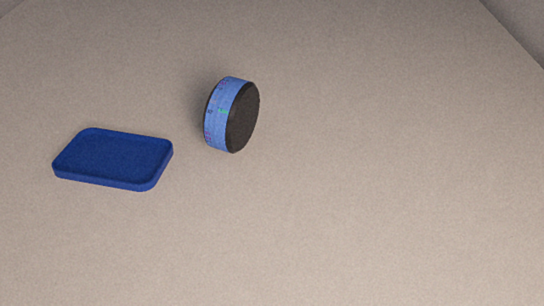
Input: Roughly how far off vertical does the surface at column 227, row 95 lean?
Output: 64 deg
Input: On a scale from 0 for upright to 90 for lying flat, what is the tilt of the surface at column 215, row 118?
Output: 26 deg
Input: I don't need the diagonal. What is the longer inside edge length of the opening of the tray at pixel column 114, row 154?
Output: 0.112 m
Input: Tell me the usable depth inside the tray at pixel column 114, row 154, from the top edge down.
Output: 0.008 m
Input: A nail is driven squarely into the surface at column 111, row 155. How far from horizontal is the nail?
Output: 90 deg
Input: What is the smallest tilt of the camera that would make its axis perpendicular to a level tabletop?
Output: 50 deg
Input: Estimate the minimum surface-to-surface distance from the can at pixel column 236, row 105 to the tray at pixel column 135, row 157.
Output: 0.040 m
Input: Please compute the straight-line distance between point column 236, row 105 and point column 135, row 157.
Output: 0.136 m
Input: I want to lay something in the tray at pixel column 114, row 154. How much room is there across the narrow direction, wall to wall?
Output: 0.076 m
